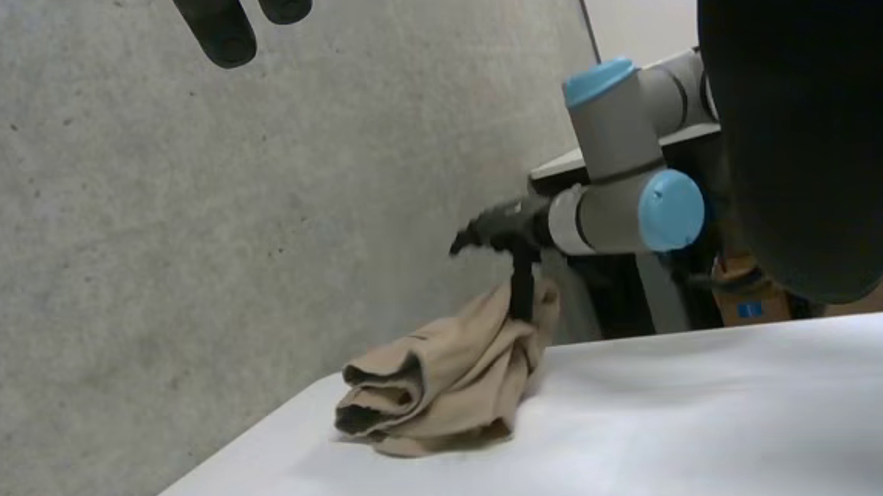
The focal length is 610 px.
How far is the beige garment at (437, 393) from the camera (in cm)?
66.4
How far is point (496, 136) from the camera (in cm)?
167.2
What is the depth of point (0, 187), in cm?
62.8
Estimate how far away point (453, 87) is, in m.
1.52
